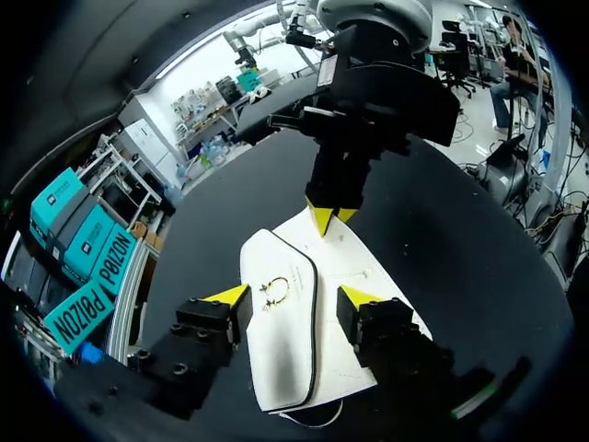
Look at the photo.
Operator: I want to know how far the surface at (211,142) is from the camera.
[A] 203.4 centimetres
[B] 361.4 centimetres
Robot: B
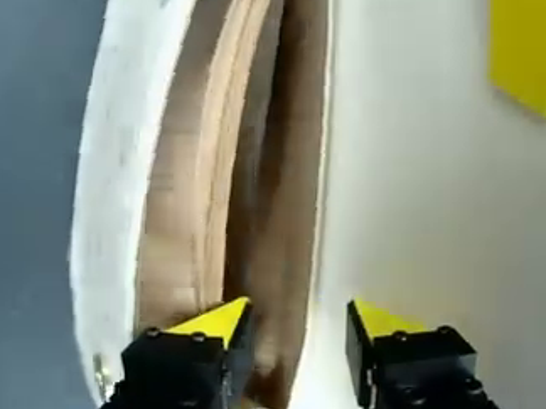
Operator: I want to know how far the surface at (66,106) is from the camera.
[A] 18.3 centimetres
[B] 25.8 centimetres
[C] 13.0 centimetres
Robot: A
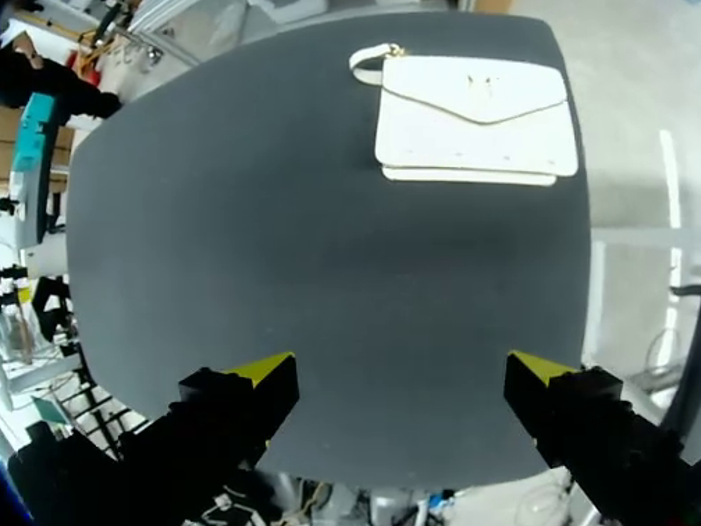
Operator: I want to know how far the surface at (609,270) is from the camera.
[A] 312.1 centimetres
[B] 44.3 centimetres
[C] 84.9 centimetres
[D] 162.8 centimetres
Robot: C
